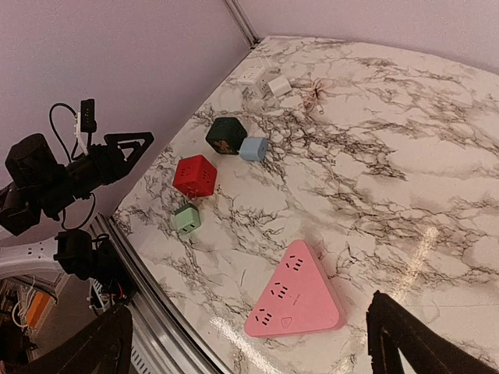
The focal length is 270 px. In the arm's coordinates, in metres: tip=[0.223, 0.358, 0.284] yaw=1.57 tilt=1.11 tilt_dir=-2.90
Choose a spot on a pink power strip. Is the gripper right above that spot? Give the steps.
Pink power strip: at (297, 303)
Spot straight below the gripper: (336, 331)
Offset right in the picture ≈ -0.044 m
Offset up in the picture ≈ 0.042 m
Picture right, in the arm's axes = (cos(yaw), sin(yaw)) = (cos(1.57), sin(1.57)) = (0.001, 1.000)
Picture up, in the arm's axes = (-sin(yaw), cos(yaw)) = (-1.000, 0.001)
Move = offset right × picture right + offset up × picture up = -0.044 × (0.001, 1.000) + 0.042 × (-1.000, 0.001) = (-0.042, -0.044) m
New position = tip + move = (0.223, 0.358) + (-0.042, -0.044) = (0.181, 0.314) m
Length of the move = √((-0.042)² + (-0.044)²) = 0.061 m
Lined up (within 0.02 m)? 0.061 ≥ 0.02, so no
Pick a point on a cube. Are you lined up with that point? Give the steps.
Cube: at (226, 135)
Spot straight below the gripper: (336, 331)
Offset right in the picture ≈ -0.141 m
Offset up in the picture ≈ 0.353 m
Picture right, in the arm's axes = (cos(yaw), sin(yaw)) = (cos(1.57), sin(1.57)) = (0.001, 1.000)
Picture up, in the arm's axes = (-sin(yaw), cos(yaw)) = (-1.000, 0.001)
Move = offset right × picture right + offset up × picture up = -0.141 × (0.001, 1.000) + 0.353 × (-1.000, 0.001) = (-0.353, -0.141) m
New position = tip + move = (0.223, 0.358) + (-0.353, -0.141) = (-0.130, 0.217) m
Length of the move = √((-0.353)² + (-0.141)²) = 0.380 m
Lined up (within 0.02 m)? 0.380 ≥ 0.02, so no
